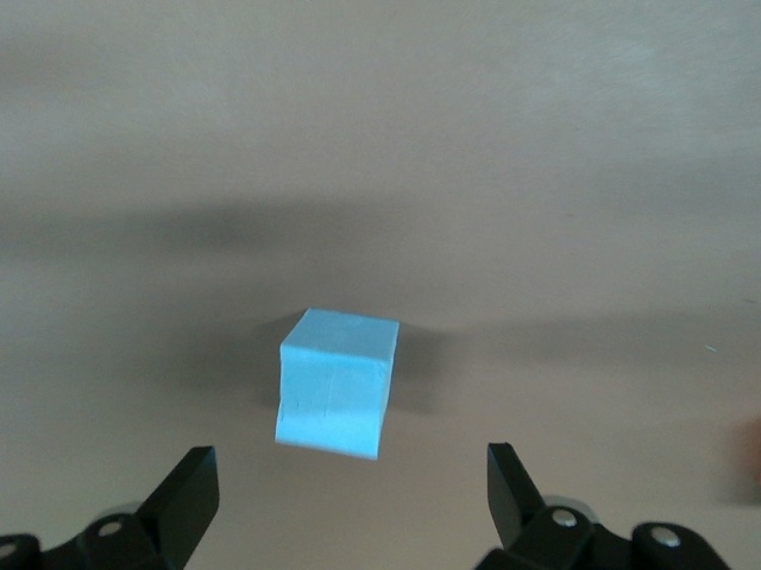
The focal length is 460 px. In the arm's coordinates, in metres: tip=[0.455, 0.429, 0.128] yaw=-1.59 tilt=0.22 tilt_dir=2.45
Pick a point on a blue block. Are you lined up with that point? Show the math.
Blue block: at (337, 382)
Spot straight below the gripper: (377, 374)
Error right in the image ≈ -0.020 m
Error up in the image ≈ -0.004 m
Image right, in the arm's axes = (cos(yaw), sin(yaw)) = (cos(-1.59), sin(-1.59)) = (-0.019, -1.000)
Image up, in the arm's axes = (-sin(yaw), cos(yaw)) = (1.000, -0.019)
Move = error right × image right + error up × image up = -0.020 × (-0.019, -1.000) + (-0.004) × (1.000, -0.019) = (-0.004, 0.020) m
New position = tip + move = (0.455, 0.429) + (-0.004, 0.020) = (0.451, 0.449) m
Distance to move = √((-0.004)² + 0.020²) = 0.02040 m
Lined up (within 0.02 m)? 0.02040 ≥ 0.02, so no
